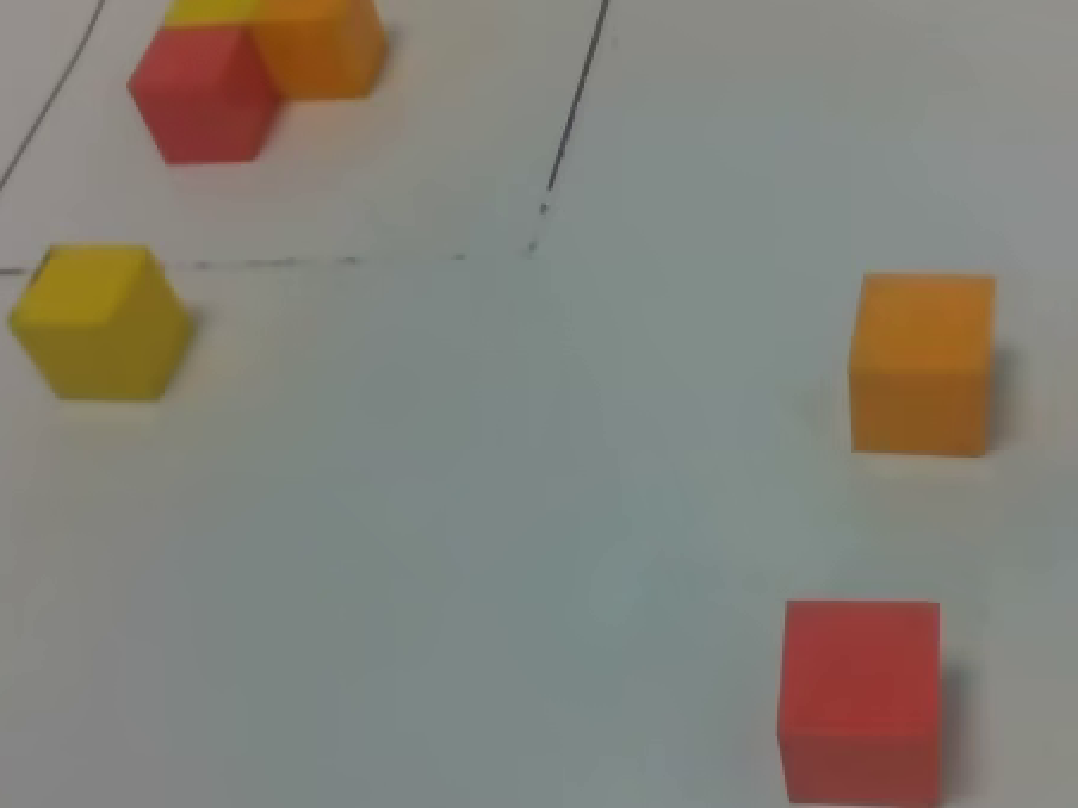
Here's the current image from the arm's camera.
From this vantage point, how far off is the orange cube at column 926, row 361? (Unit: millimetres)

429 mm

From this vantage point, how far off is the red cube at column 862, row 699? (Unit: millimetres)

366 mm

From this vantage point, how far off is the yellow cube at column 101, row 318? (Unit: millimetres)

500 mm

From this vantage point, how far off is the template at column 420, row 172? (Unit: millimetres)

589 mm

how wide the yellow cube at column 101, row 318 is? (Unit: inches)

2.5 in

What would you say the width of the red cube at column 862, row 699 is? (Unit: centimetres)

4.1 cm

